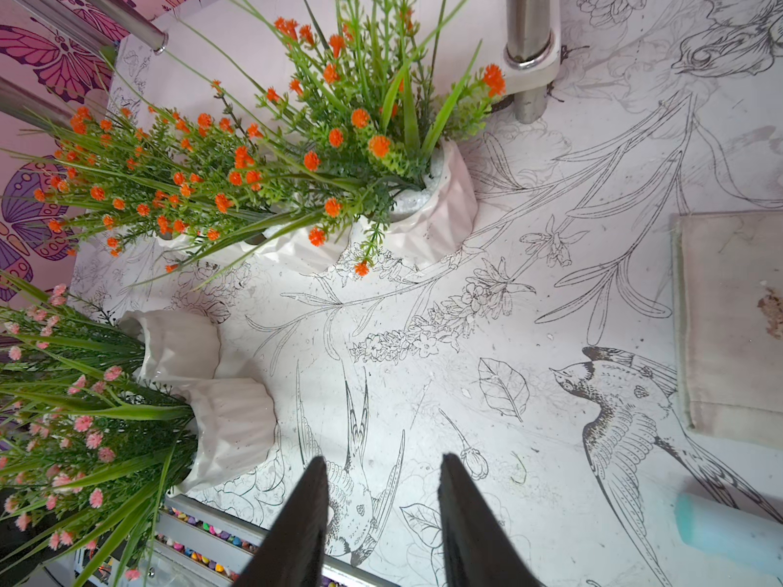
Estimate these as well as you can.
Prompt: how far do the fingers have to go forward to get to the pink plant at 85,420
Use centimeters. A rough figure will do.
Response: Something like 9 cm.

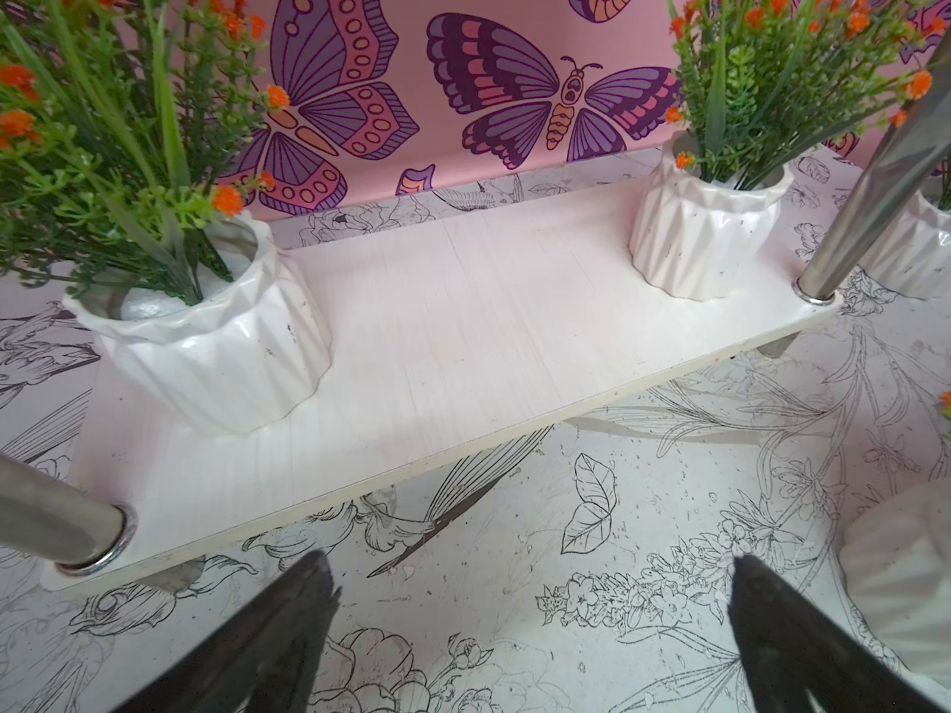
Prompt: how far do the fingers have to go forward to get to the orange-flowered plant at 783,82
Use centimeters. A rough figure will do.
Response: Something like 18 cm.

